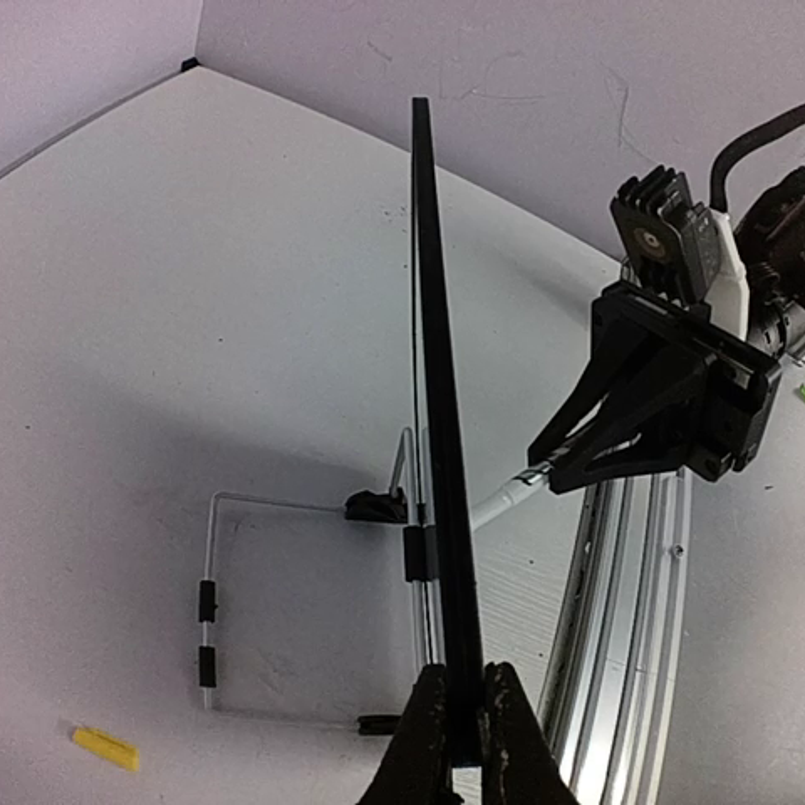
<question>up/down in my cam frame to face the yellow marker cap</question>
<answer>down</answer>
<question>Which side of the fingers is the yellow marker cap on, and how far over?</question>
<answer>22.8 cm to the left</answer>
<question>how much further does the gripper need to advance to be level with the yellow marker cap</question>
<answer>6.8 cm</answer>
